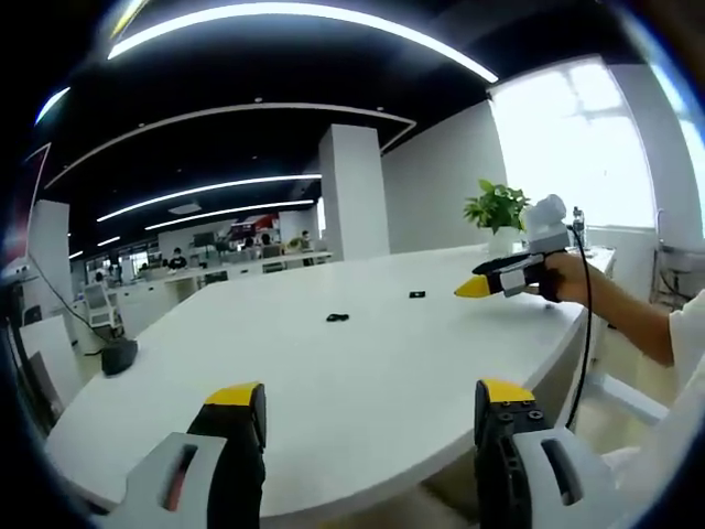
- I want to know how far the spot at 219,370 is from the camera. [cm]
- approximately 20.0 centimetres
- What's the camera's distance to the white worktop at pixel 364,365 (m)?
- approximately 0.205 metres
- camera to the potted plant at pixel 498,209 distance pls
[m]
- approximately 0.947 metres
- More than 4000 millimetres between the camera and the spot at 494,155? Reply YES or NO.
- NO
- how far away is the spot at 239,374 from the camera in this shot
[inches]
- approximately 7.7 inches
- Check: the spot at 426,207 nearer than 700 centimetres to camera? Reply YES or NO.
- YES
